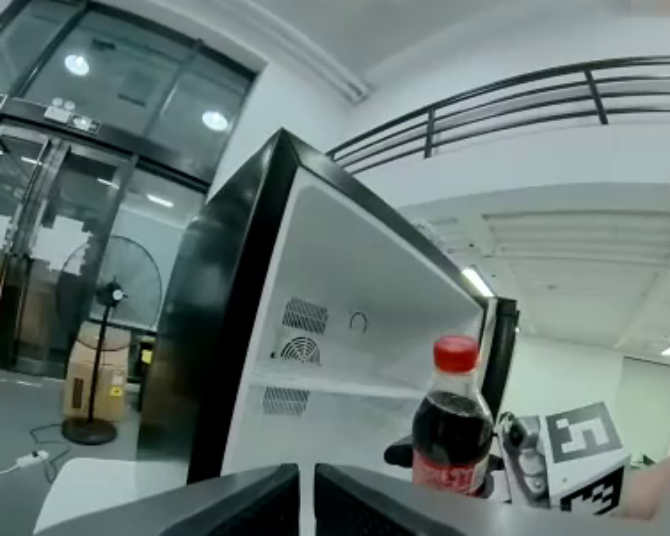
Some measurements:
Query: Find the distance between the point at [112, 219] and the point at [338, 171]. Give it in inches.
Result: Around 124.1 in, point to point.
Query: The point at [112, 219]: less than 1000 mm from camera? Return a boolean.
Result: false
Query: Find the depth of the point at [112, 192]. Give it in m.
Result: It's 2.331 m away.
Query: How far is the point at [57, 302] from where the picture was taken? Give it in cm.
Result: Roughly 180.4 cm from the viewpoint.
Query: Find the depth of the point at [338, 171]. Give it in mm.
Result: It's 219 mm away.
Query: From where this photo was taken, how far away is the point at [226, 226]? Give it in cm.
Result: It's roughly 20.4 cm from the lens.
